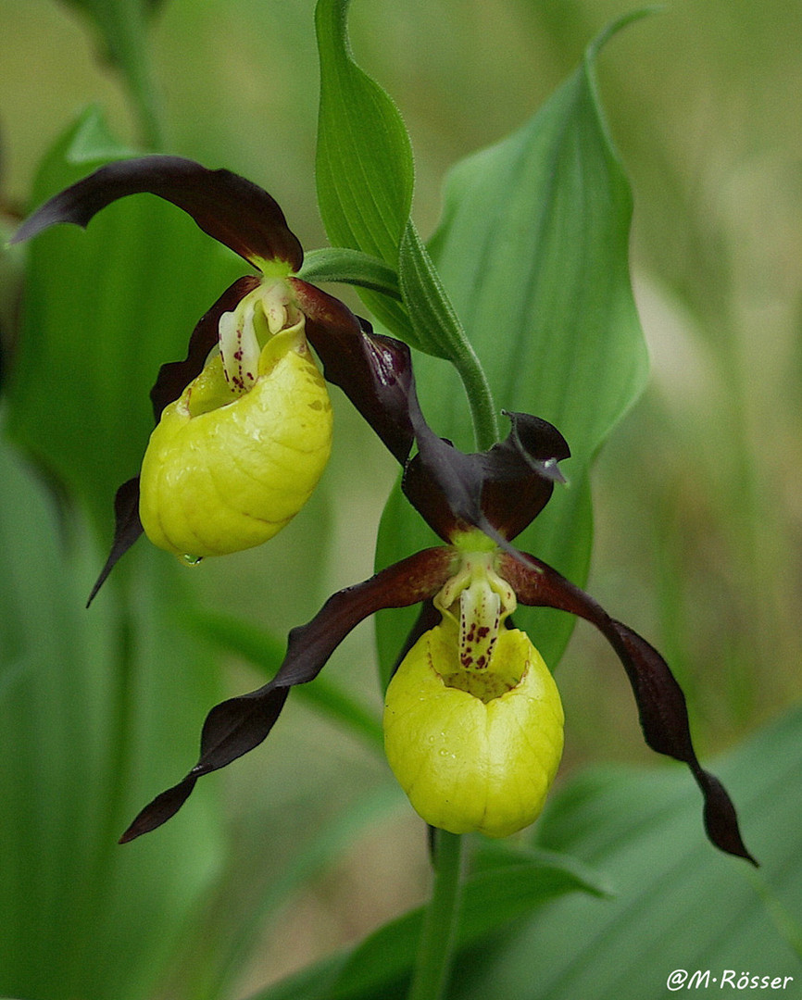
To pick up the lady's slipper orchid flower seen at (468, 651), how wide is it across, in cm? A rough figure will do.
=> 8 centimetres.
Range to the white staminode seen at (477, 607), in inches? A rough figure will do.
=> 8 inches.
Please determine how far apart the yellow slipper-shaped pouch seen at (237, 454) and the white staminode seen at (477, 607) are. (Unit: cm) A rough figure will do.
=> 4 centimetres.
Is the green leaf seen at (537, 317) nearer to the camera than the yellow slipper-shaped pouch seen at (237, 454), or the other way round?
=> The yellow slipper-shaped pouch.
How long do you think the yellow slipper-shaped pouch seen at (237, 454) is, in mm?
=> 31 millimetres.
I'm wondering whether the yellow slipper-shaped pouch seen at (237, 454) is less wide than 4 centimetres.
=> Yep.
